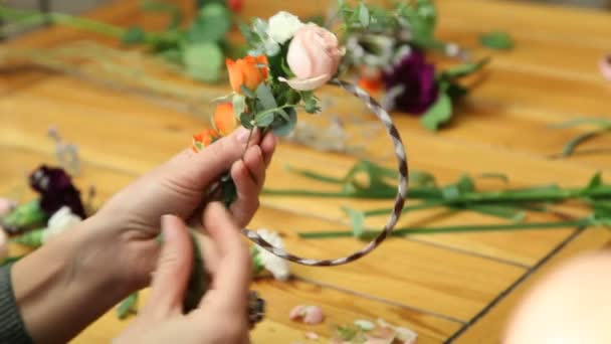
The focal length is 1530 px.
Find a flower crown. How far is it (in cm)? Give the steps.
Location: (281, 99)
Edges: (257, 20), (350, 260)
Apparent size = sqrt((350 - 257)^2 + (260 - 20)^2) = 257 px
Actual size: about 17.5 cm
Distance from the camera = focal length * actual size / apparent size = 1530 * 17.5 / 257 = 104.2 cm
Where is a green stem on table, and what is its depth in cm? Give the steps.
Location: (451, 229)
Edges: (300, 235), (592, 223)
Apparent size = sqrt((592 - 300)^2 + (235 - 223)^2) = 292 px
Actual size: about 26.4 cm
Distance from the camera = focal length * actual size / apparent size = 1530 * 26.4 / 292 = 138.3 cm
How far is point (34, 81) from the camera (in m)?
1.847
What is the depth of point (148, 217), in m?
1.066
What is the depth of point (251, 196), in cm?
107.6
